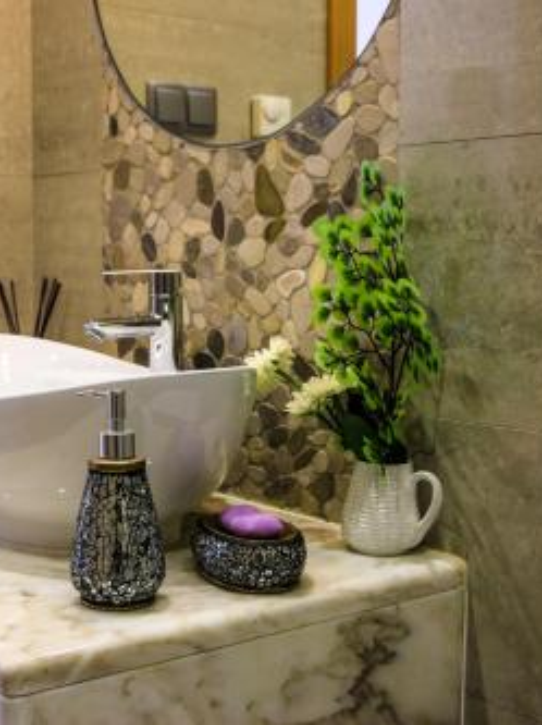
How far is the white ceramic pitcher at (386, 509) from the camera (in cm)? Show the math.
Endpoints: (342, 507), (441, 507)
Physical span ≈ 11.5 cm
Span in pixels = 441 - 342 = 99 px
Focal length ≈ 1110 px
Distance from the camera = focal length * physical span / span in pixels = 1110 * 11.5 / 99 = 128.9 cm
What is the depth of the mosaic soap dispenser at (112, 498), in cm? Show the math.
Endpoints: (119, 389), (117, 607)
Physical span ≈ 21.7 cm
Span in pixels = sqrt((119 - 117)^2 + (607 - 389)^2) = 218 px
Distance from the camera = focal length * physical span / span in pixels = 1110 * 21.7 / 218 = 110.5 cm
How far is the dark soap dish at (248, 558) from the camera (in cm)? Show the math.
Endpoints: (190, 545), (306, 558)
Physical span ≈ 12.3 cm
Span in pixels = sqrt((306 - 190)^2 + (558 - 545)^2) = 117 px
Distance from the camera = focal length * physical span / span in pixels = 1110 * 12.3 / 117 = 116.7 cm
